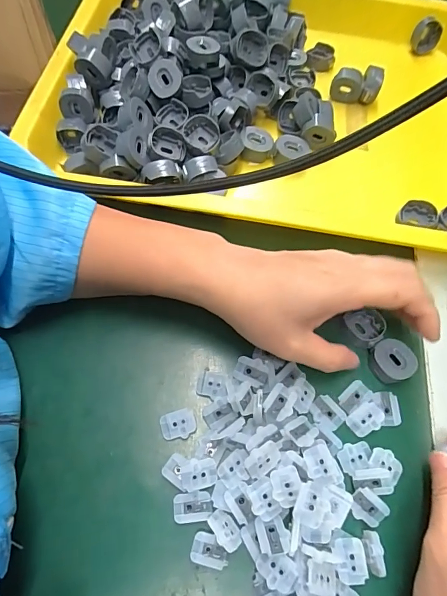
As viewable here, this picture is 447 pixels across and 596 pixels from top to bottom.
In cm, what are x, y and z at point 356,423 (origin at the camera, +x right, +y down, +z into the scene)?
(8.4, 7.9, 23.8)

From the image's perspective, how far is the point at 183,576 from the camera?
0.202 m

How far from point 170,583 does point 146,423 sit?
8.7 cm

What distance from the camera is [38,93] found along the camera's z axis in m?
0.322

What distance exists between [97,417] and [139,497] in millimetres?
56

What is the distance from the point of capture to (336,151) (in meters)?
0.157

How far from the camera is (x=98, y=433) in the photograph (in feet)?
0.774

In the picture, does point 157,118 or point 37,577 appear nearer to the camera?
point 37,577

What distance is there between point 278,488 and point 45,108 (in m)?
0.330

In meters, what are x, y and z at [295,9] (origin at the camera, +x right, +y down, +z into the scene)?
(0.071, -0.281, 0.403)

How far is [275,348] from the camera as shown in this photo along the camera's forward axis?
229mm

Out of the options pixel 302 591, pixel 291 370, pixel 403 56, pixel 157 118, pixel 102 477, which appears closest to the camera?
pixel 302 591

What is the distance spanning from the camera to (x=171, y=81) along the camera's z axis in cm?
31.1

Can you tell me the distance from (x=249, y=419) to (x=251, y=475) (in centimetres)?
3.6

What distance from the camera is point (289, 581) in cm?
18.9

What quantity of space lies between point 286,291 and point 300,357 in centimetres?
4.3

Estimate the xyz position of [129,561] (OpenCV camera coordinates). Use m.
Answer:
(-0.052, 0.146, 0.204)

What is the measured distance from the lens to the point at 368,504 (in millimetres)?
214

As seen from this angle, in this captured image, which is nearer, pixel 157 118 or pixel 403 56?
pixel 157 118

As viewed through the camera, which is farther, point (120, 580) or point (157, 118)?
point (157, 118)

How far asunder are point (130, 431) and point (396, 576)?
172 mm

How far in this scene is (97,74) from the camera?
331 mm

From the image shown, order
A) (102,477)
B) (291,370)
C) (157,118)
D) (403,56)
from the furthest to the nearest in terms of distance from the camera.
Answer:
(403,56), (157,118), (291,370), (102,477)
